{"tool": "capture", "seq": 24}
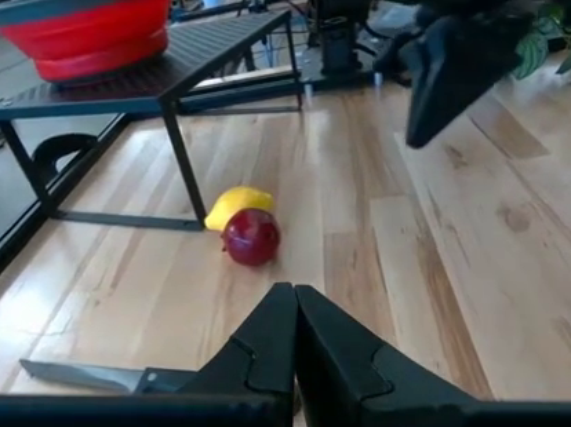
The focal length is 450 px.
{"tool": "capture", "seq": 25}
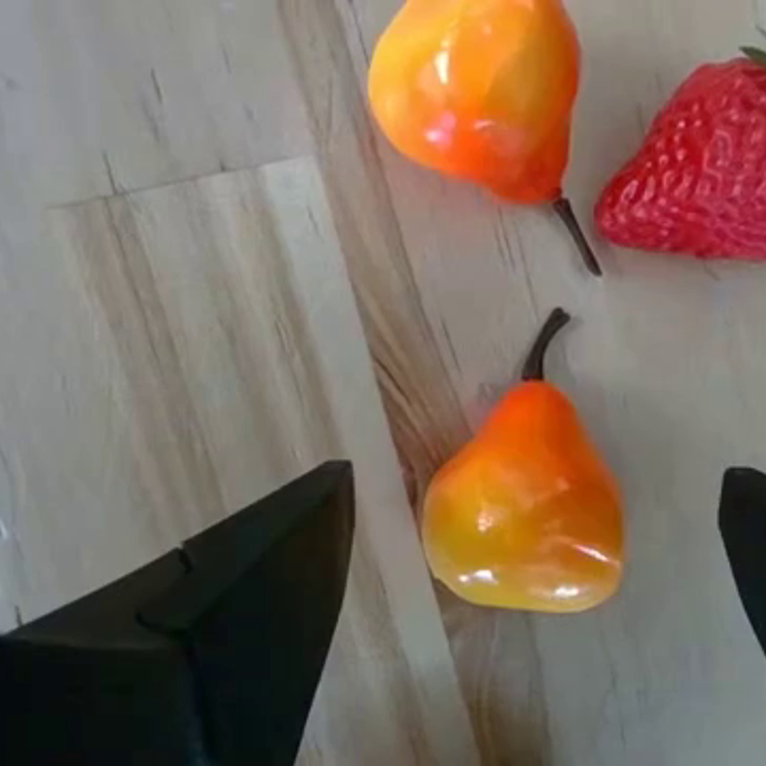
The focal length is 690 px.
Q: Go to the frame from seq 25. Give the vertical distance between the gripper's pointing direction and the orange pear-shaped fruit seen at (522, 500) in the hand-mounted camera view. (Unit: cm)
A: 0.8 cm up
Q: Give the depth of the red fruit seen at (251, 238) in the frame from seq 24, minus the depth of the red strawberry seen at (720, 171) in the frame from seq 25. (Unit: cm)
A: 25.4 cm
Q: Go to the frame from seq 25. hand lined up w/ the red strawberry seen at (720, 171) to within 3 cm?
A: no
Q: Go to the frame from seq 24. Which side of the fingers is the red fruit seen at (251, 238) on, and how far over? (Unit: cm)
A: 1.3 cm to the left
